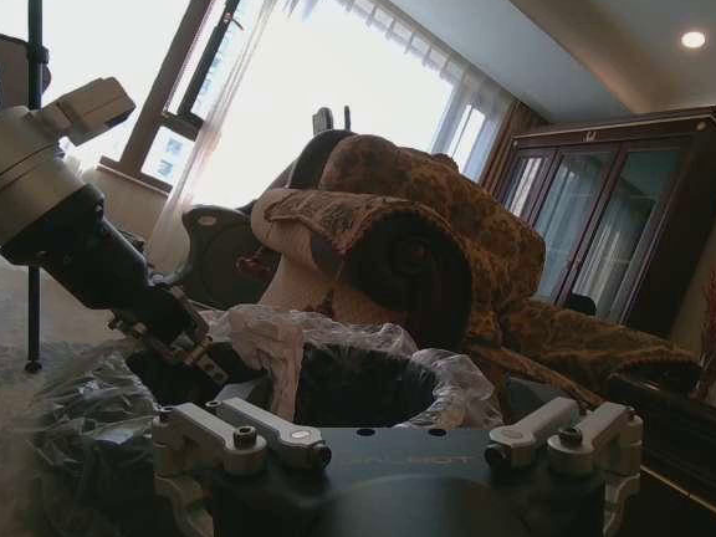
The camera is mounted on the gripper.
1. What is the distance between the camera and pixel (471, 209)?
1.74 meters
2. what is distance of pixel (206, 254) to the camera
2.44 meters
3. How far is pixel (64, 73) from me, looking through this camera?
2.84 meters
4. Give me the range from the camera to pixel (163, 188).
3.10 meters
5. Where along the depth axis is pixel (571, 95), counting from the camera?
3.48 meters
